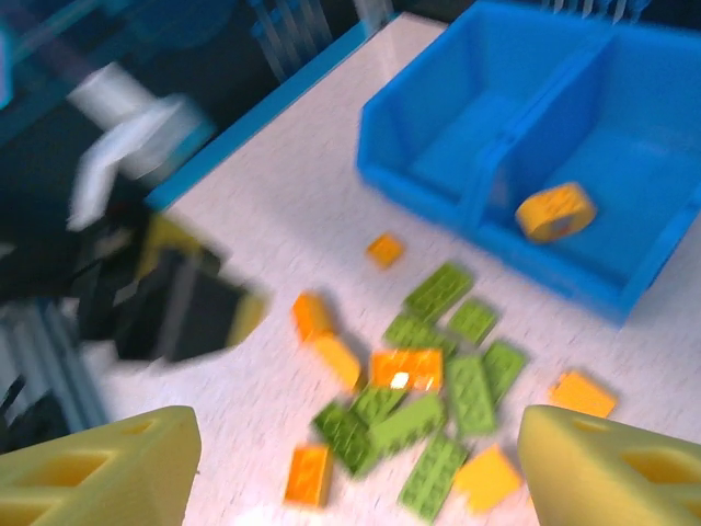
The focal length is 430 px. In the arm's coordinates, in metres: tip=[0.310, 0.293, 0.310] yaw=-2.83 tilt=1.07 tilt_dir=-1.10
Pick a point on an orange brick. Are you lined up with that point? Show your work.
Orange brick: pixel (398, 369)
Spot straight below the gripper: (462, 514)
Gap right in the image ≈ -0.037 m
Gap up in the image ≈ 0.110 m
Image right, in the arm's axes = (cos(yaw), sin(yaw)) = (cos(-2.83), sin(-2.83)) = (-0.952, -0.307)
Image up, in the arm's axes = (-sin(yaw), cos(yaw)) = (0.307, -0.952)
Move = gap right * image right + gap up * image up = -0.037 * (-0.952, -0.307) + 0.110 * (0.307, -0.952) = (0.069, -0.093) m
New position = tip + move = (0.310, 0.293) + (0.069, -0.093) = (0.379, 0.200) m
Length of the move = sqrt(0.069^2 + (-0.093)^2) = 0.116 m
Lined up (within 0.02 m)? 0.116 >= 0.02, so no
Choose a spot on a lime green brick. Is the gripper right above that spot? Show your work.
Lime green brick: pixel (471, 404)
Spot straight below the gripper: (462, 514)
Gap right in the image ≈ 0.020 m
Gap up in the image ≈ 0.078 m
Image right, in the arm's axes = (cos(yaw), sin(yaw)) = (cos(-2.83), sin(-2.83)) = (-0.952, -0.307)
Image up, in the arm's axes = (-sin(yaw), cos(yaw)) = (0.307, -0.952)
Move = gap right * image right + gap up * image up = 0.020 * (-0.952, -0.307) + 0.078 * (0.307, -0.952) = (0.005, -0.080) m
New position = tip + move = (0.310, 0.293) + (0.005, -0.080) = (0.315, 0.213) m
Length of the move = sqrt(0.005^2 + (-0.080)^2) = 0.080 m
Lined up (within 0.02 m)? 0.080 >= 0.02, so no
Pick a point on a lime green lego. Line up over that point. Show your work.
Lime green lego: pixel (449, 284)
Spot straight below the gripper: (462, 514)
Gap right in the image ≈ 0.016 m (measured parallel to the ground, though from here the point appears left of the landing spot)
Gap up in the image ≈ 0.194 m
Image right, in the arm's axes = (cos(yaw), sin(yaw)) = (cos(-2.83), sin(-2.83)) = (-0.952, -0.307)
Image up, in the arm's axes = (-sin(yaw), cos(yaw)) = (0.307, -0.952)
Move = gap right * image right + gap up * image up = 0.016 * (-0.952, -0.307) + 0.194 * (0.307, -0.952) = (0.044, -0.190) m
New position = tip + move = (0.310, 0.293) + (0.044, -0.190) = (0.354, 0.103) m
Length of the move = sqrt(0.044^2 + (-0.190)^2) = 0.195 m
Lined up already (within 0.02 m)? 0.195 >= 0.02, so no
